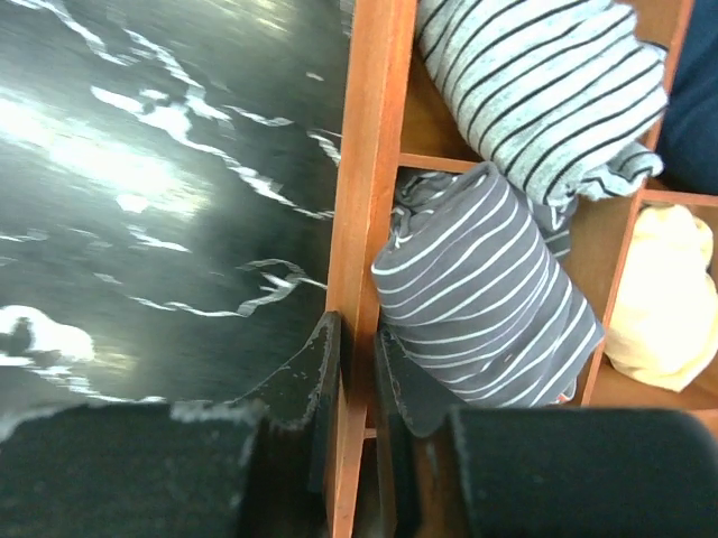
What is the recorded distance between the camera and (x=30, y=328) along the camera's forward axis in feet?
0.498

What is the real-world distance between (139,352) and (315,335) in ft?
0.268

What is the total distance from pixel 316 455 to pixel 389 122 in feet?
0.255

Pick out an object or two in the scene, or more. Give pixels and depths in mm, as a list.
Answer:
- cream roll (666, 298): 153 mm
- lighter striped roll (540, 79): 107 mm
- dark grey striped roll (482, 290): 119 mm

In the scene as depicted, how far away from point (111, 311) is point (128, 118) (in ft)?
0.221

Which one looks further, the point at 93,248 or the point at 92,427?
the point at 93,248

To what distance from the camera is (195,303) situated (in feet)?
0.535

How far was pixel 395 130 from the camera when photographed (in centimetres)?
10.9

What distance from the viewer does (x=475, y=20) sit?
10.8cm

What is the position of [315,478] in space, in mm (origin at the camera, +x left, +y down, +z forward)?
(8, 34, 72)

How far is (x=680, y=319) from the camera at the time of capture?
0.156 m

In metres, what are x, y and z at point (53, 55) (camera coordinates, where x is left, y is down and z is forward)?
(0.095, -0.067, 0.133)

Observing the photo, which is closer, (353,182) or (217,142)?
(353,182)

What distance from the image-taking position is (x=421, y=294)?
11.8cm

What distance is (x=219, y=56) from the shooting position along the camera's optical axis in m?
0.144

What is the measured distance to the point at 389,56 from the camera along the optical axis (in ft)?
0.339

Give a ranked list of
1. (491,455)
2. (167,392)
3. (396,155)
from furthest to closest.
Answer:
1. (167,392)
2. (396,155)
3. (491,455)
